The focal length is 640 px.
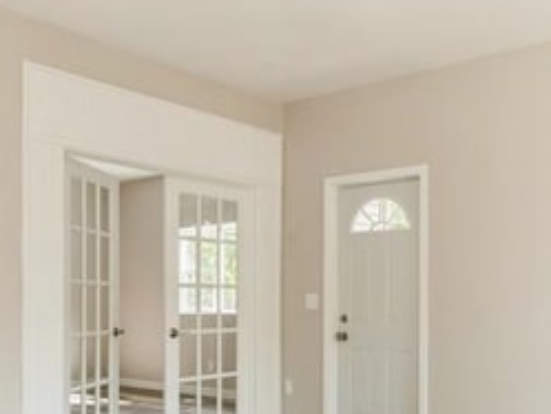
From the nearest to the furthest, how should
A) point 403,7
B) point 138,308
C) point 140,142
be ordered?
point 403,7 → point 140,142 → point 138,308

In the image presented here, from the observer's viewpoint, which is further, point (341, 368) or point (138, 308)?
point (138, 308)

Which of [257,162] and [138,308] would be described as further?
[138,308]

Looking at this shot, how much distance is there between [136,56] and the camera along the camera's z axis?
4.57m

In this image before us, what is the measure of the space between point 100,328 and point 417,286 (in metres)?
2.20

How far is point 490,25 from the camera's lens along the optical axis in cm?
372

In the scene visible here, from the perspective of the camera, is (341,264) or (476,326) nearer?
(476,326)

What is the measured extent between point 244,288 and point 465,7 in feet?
8.76

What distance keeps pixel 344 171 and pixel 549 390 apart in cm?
223

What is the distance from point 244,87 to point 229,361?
2082 millimetres

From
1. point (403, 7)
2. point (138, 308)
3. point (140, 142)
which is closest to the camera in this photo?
point (403, 7)

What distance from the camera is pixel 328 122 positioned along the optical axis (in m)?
5.08

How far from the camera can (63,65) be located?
4211 millimetres

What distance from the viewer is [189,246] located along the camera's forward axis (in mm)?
4930

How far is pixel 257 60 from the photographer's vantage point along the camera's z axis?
4.54m

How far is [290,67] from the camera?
461 cm

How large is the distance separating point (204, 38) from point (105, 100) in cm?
72

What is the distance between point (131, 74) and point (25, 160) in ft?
3.08

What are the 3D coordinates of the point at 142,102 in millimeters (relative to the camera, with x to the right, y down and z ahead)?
(-804, -635, 4541)

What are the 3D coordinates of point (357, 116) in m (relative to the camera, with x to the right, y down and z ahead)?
(0.64, -0.66, 4.89)

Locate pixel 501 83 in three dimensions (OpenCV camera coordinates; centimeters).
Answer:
(145, -79, 404)

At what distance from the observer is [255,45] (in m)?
4.29

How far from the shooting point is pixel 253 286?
5.12 metres
